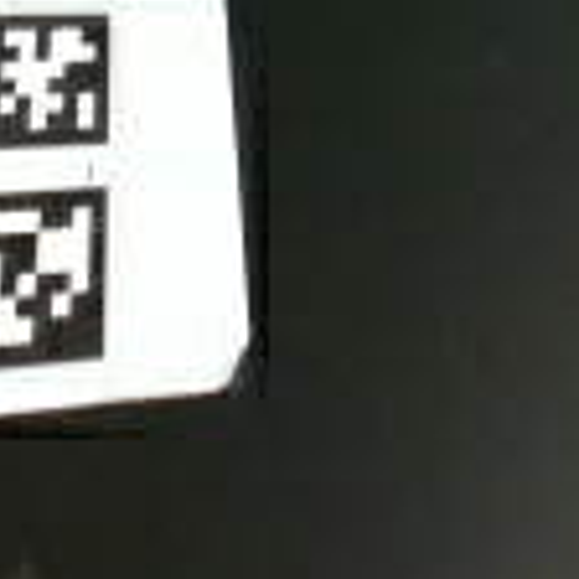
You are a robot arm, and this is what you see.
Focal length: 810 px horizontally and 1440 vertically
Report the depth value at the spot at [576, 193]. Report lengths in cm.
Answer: roughly 33.3 centimetres
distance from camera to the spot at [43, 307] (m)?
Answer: roughly 0.287 metres
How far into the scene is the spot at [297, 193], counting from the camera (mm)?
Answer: roughly 319 millimetres
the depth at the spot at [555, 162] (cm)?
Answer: roughly 34.0 centimetres
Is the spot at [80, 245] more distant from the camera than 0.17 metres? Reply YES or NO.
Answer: YES
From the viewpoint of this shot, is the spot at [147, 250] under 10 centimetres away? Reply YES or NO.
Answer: NO
